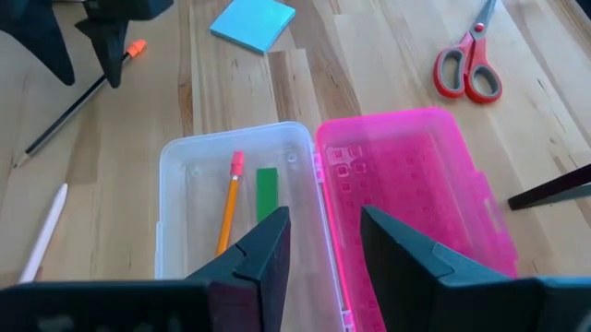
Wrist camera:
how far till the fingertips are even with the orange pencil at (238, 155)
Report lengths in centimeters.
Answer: roughly 17.5 centimeters
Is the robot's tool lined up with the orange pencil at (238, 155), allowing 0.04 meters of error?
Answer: no
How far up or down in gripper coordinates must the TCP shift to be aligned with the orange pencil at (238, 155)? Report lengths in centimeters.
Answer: down 3.4 centimeters
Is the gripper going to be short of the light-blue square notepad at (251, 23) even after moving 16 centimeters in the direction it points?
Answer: yes
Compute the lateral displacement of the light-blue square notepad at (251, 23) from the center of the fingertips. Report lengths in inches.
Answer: left 2.7 inches
